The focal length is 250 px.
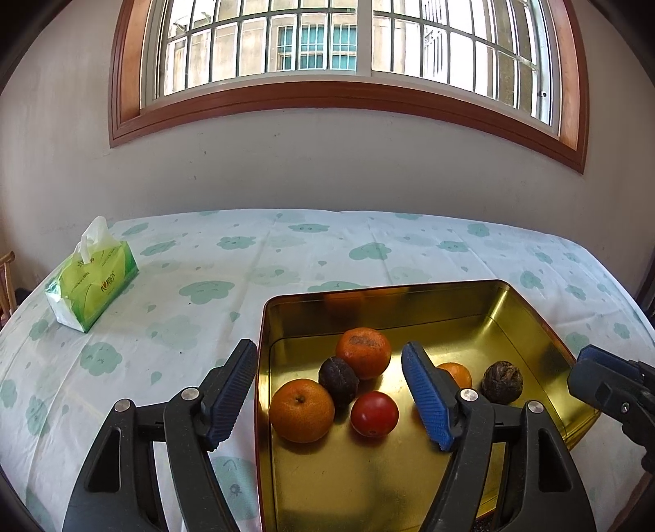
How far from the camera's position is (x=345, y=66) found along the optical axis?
0.564 metres

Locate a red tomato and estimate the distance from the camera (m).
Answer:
(373, 413), 0.135 m

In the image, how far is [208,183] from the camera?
576mm

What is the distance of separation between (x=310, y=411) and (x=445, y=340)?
15.0cm

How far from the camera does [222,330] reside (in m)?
0.223

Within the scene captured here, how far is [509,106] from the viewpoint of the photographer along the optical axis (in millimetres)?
487

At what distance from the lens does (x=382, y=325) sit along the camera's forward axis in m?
0.223

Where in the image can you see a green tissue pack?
[92, 282]

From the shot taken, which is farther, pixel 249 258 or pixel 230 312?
pixel 249 258

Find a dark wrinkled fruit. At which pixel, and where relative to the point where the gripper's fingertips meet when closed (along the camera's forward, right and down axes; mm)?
(338,380), offset (21, 7, 31)

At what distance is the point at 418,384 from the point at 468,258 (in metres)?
0.334

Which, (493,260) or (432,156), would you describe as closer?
(493,260)

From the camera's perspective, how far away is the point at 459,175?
0.545 meters

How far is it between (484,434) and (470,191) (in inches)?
26.35

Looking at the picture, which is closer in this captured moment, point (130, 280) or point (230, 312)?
point (230, 312)

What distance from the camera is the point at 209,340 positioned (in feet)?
0.690

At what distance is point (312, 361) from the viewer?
197mm

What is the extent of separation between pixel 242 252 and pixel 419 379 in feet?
1.032

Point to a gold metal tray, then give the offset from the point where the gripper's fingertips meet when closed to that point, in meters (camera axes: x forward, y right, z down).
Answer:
(528, 310), offset (0.050, 0.189, -0.003)

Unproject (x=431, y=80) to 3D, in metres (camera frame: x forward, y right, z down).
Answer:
(0.492, 0.284, -0.542)

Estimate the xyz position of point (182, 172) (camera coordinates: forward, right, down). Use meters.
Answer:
(0.557, -0.397, -0.283)
